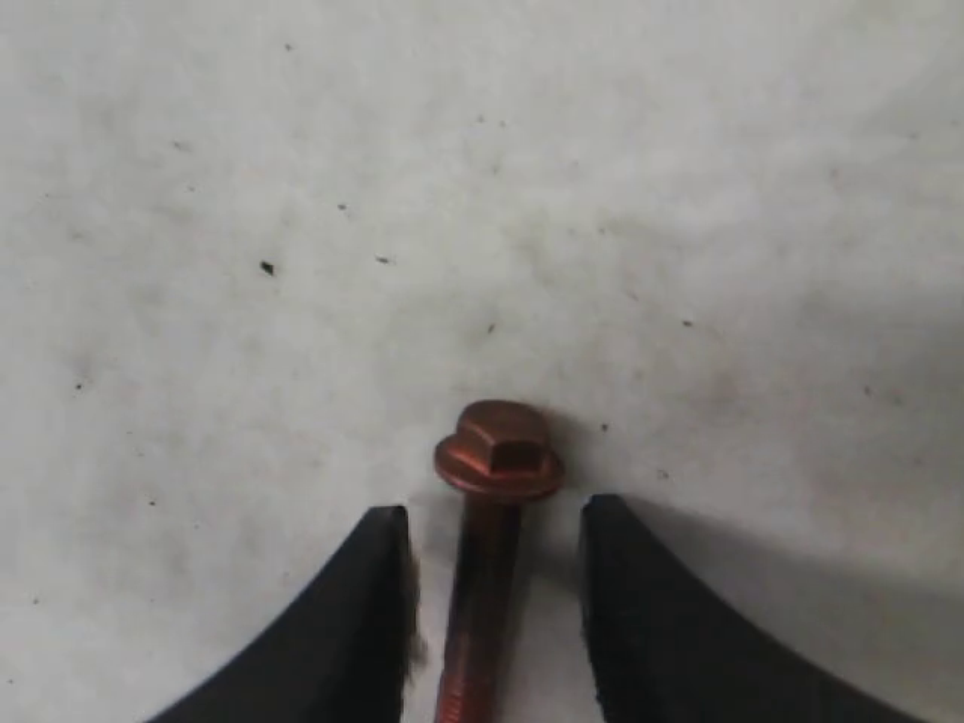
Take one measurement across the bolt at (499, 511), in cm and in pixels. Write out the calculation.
Real size ≈ 4.2 cm
Endpoints: (499, 401), (499, 666)
Size in pixels = 666 - 401 = 265 px
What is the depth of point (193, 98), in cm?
13.2
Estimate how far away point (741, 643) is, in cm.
7.3
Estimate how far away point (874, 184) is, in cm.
9.7
